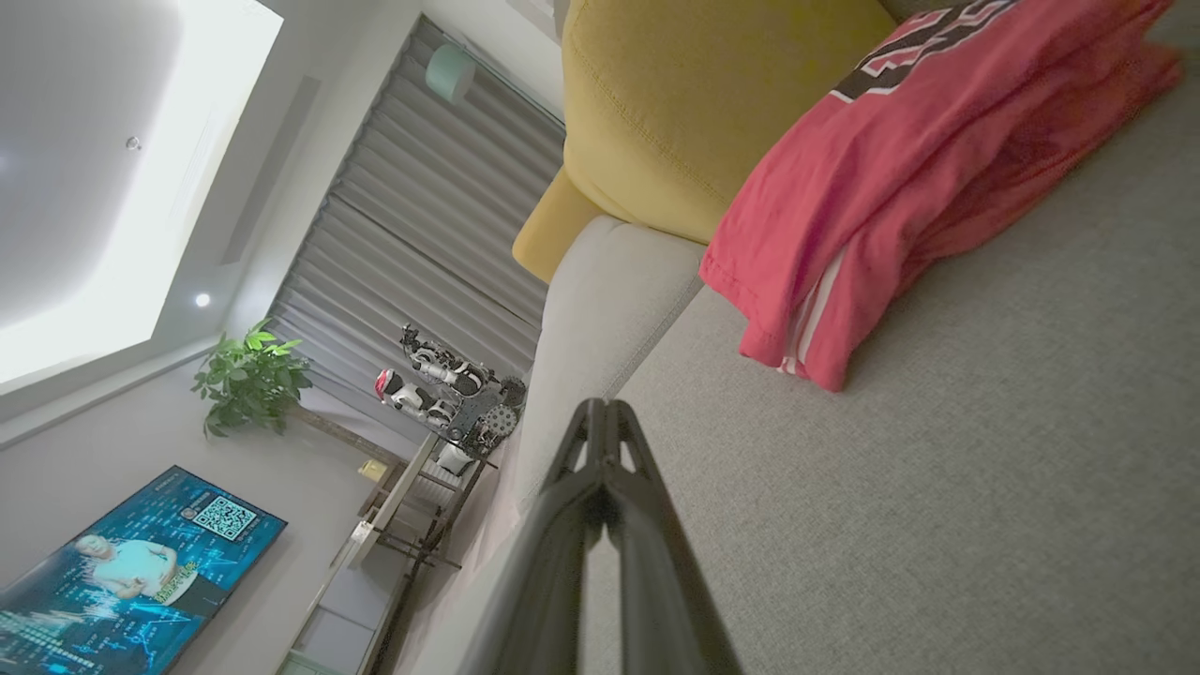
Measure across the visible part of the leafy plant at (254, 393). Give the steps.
Physical size ≈ 62.0 cm
Edges: (238, 340), (265, 426)
Size in the image = √((265 − 238)² + (426 − 340)²) = 90 px
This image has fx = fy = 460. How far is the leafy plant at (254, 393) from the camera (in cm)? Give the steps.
Distance = focal length × physical size / size in the image = 460 × 62.0 / 90 = 316.9 cm
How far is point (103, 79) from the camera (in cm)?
186.6
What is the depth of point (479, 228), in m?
3.634
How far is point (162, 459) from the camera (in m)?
2.525
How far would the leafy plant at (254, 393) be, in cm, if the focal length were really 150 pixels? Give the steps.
Distance = focal length × physical size / size in the image = 150 × 62.0 / 90 = 103.3 cm
